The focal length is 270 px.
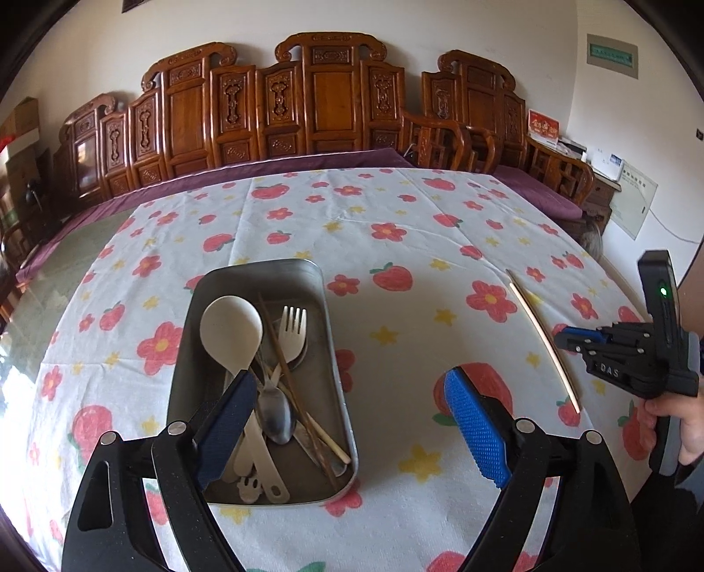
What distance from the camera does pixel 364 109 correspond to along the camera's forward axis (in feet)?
3.409

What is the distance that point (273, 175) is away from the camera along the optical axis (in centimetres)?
58.7

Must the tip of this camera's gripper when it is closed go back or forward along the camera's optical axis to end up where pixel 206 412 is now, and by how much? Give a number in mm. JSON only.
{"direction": "back", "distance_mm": 51}

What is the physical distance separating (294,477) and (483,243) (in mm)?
408

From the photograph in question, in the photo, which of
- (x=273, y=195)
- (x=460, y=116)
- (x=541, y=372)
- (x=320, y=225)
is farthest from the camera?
(x=460, y=116)

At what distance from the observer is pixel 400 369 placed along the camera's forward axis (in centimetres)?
23.5

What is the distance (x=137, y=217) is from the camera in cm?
47.1

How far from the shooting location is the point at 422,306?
0.958 feet

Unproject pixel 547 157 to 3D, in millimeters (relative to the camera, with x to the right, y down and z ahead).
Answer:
(1090, -791, 1055)

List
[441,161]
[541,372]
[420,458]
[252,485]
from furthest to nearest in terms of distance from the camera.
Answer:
[441,161]
[541,372]
[420,458]
[252,485]

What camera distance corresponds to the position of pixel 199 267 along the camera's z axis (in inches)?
13.14

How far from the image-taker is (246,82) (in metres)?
0.870

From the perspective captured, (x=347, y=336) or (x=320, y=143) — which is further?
(x=320, y=143)

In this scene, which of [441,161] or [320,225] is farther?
[441,161]

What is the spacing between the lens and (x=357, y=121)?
1.069 metres

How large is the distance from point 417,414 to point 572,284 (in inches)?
14.03

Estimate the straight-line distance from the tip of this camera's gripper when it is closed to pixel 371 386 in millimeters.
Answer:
102

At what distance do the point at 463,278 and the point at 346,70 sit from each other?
1.206 metres

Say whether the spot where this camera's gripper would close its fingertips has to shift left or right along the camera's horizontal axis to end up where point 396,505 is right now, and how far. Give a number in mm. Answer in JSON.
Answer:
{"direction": "right", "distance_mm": 32}

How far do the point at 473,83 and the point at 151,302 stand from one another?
5.423 feet

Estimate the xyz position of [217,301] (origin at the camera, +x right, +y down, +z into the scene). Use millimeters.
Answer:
(-117, 2, 217)

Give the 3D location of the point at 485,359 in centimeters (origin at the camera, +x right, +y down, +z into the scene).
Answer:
(13.3, 6.0, 24.3)

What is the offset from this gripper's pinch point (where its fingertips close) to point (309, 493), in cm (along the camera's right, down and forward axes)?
(-3.0, 10.4, 2.6)

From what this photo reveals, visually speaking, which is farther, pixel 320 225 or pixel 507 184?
pixel 507 184

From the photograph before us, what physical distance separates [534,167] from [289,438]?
173.0 cm

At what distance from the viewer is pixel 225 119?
944 mm

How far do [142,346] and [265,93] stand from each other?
122.1 cm
